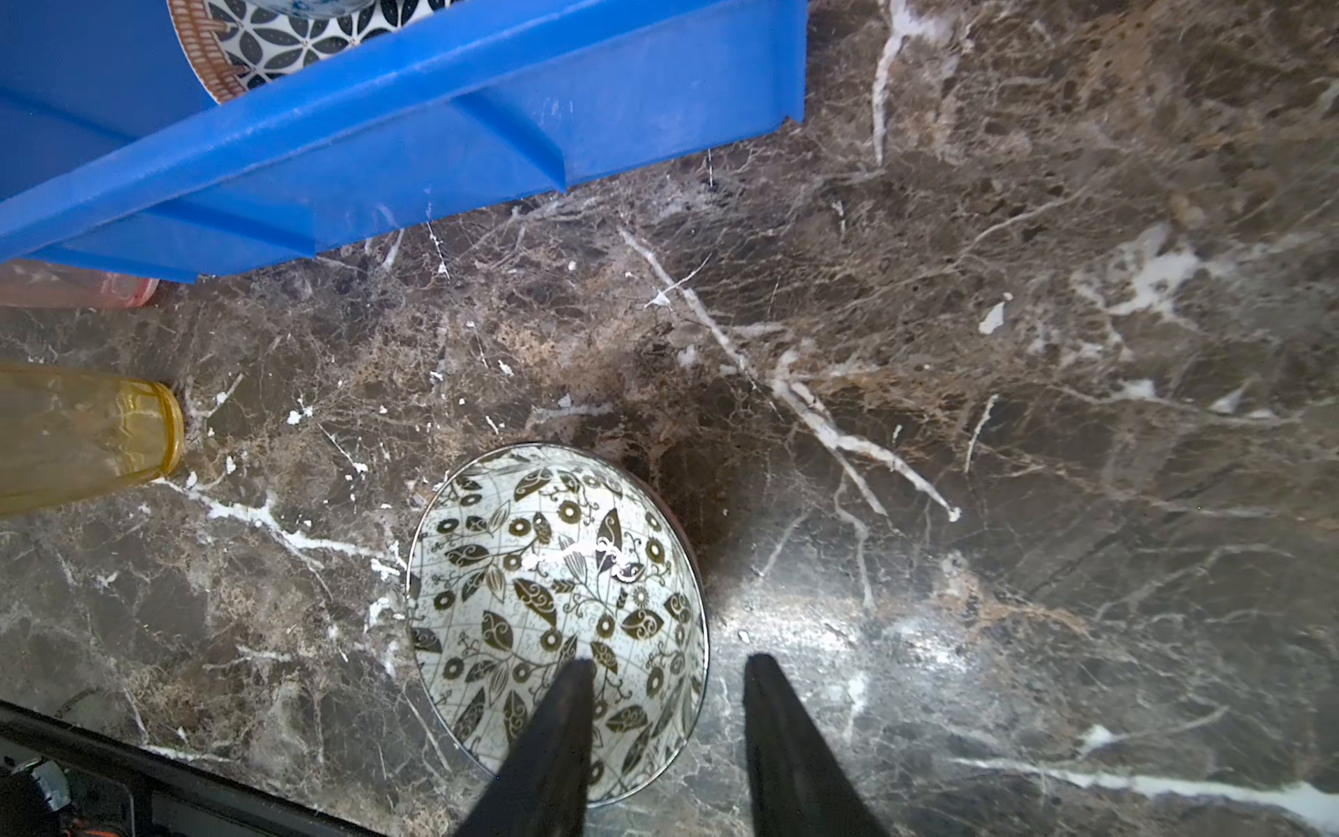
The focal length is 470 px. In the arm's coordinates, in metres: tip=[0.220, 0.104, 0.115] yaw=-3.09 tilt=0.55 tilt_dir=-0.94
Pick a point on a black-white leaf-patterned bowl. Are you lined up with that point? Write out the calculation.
Black-white leaf-patterned bowl: at (551, 566)
Going straight down, the gripper lands at: (746, 540)
Gap right in the picture ≈ -0.087 m
Gap up in the picture ≈ -0.015 m
Picture right, in the arm's axes = (cos(yaw), sin(yaw)) = (cos(-3.09), sin(-3.09)) = (-0.999, -0.052)
Picture up, in the arm's axes = (-sin(yaw), cos(yaw)) = (0.052, -0.999)
Move = gap right * picture right + gap up * picture up = -0.087 * (-0.999, -0.052) + (-0.015) * (0.052, -0.999) = (0.086, 0.020) m
New position = tip + move = (0.220, 0.104) + (0.086, 0.020) = (0.306, 0.124) m
Length of the move = sqrt(0.086^2 + 0.020^2) = 0.088 m
Lined up (within 0.02 m)? 0.088 >= 0.02, so no
